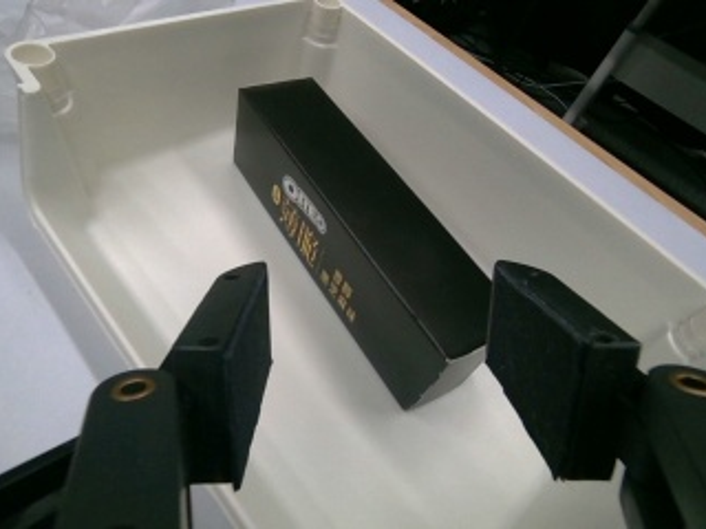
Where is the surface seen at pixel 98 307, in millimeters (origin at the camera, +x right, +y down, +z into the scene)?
(-108, 18, 199)

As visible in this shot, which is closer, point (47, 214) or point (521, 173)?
point (47, 214)

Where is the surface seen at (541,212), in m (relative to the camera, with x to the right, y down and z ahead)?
(0.102, -0.028, 0.263)

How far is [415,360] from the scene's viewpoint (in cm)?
20.9

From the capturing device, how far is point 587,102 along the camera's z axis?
5.602ft

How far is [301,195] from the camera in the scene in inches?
9.58

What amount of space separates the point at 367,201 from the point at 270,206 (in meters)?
0.07

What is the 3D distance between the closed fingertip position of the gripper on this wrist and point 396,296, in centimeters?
9.4

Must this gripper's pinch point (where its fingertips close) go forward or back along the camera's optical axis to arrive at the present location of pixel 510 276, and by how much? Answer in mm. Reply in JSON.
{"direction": "back", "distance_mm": 18}

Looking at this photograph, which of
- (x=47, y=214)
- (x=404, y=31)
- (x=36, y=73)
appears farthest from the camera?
(x=404, y=31)

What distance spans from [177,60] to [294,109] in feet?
0.23

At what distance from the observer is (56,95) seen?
0.21 meters

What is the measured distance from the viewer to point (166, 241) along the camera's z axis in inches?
10.17

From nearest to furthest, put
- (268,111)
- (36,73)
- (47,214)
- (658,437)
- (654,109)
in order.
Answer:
(658,437), (36,73), (47,214), (268,111), (654,109)

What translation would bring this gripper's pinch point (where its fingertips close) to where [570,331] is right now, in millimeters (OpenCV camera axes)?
(28, 2, -38)

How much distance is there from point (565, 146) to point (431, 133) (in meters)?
0.19

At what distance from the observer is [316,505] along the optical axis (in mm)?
199

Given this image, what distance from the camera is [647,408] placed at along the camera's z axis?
0.217 feet

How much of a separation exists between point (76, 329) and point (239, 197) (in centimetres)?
11.7

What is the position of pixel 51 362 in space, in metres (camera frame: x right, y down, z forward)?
(-0.134, 0.044, 0.207)

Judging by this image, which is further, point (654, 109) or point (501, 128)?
point (654, 109)

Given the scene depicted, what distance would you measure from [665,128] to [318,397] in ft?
7.16

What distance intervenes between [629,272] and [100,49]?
11.11 inches

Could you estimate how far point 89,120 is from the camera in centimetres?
24.6

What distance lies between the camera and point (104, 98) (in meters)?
0.24

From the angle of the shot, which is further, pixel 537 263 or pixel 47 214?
pixel 537 263

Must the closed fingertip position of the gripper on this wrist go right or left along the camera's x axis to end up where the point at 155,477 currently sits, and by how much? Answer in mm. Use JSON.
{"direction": "left", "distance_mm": 27}
